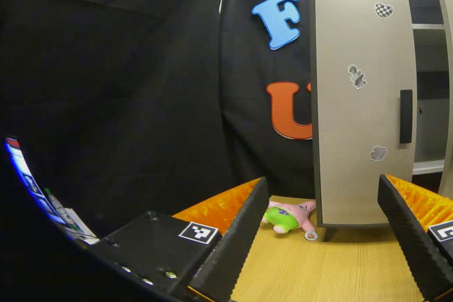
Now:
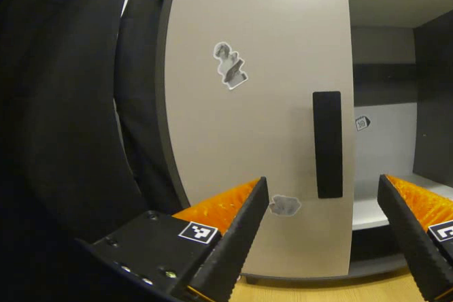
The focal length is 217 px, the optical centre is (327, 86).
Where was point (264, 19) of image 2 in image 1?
[373, 53]
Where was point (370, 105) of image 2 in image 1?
[423, 101]
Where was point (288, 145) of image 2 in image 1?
[384, 117]
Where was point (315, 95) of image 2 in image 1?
[401, 92]
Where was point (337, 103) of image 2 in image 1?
[411, 96]
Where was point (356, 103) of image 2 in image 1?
[418, 98]
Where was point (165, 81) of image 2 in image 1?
[316, 85]
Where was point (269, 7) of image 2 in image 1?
[374, 46]
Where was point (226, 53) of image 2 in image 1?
[355, 70]
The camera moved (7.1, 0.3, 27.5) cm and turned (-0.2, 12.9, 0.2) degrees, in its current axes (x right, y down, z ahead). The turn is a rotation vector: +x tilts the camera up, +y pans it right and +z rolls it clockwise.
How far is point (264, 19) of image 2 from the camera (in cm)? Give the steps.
Match in image 1: (373, 53)
Lens distortion: too large to triangulate
Depth ≈ 25.0 cm
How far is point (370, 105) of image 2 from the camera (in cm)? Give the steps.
Match in image 1: (423, 101)
Lens distortion: too large to triangulate
Depth ≈ 57.2 cm
